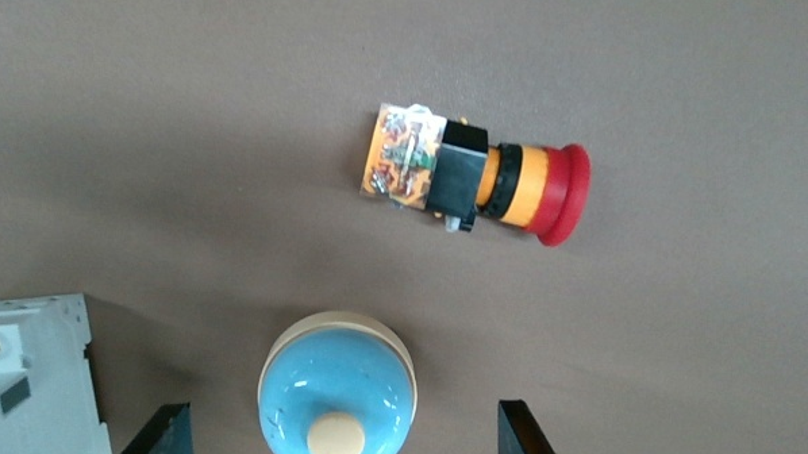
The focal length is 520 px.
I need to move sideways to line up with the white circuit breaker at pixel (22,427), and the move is 4.1 inches to the left.
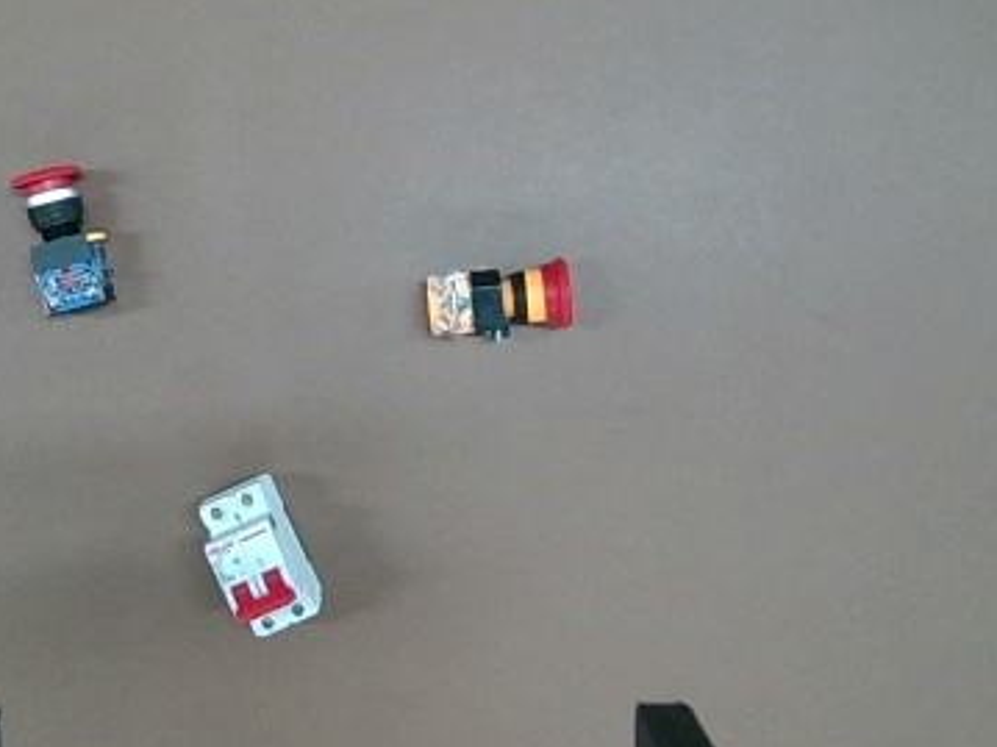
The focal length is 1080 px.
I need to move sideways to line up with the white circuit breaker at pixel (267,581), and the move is 1.8 inches to the left.
